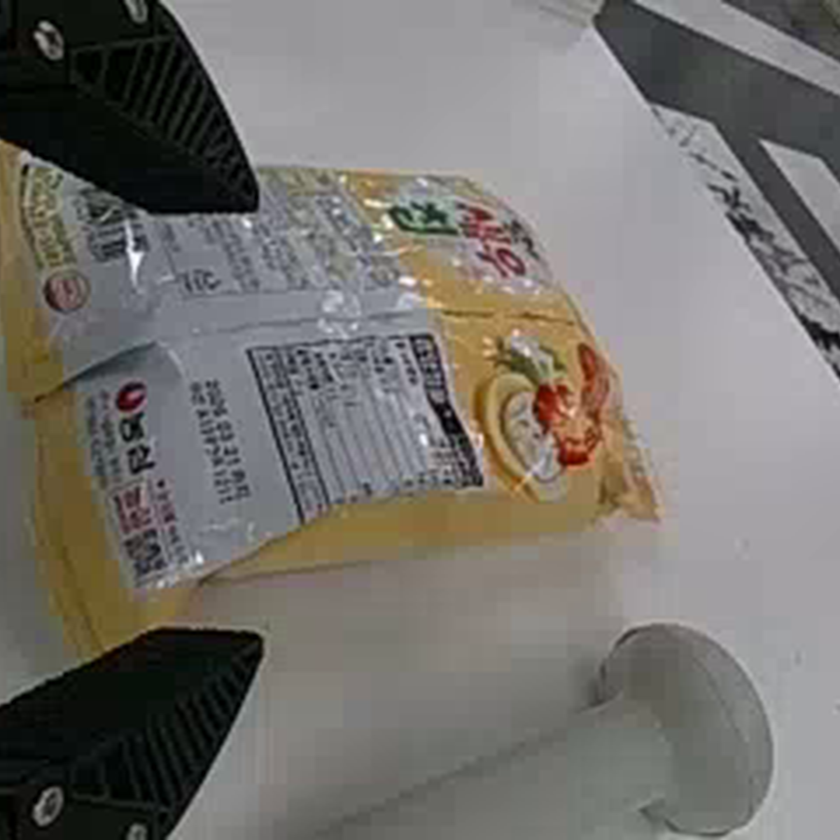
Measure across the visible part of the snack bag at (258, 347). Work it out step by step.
Physical size ≈ 19.8 cm
Opposite edges: (28, 404), (552, 276)
Size in pixels = √((552 - 28)² + (404 - 276)²) = 539 px
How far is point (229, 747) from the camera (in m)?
0.215
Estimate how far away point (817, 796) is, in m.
0.327
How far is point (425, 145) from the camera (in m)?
0.452
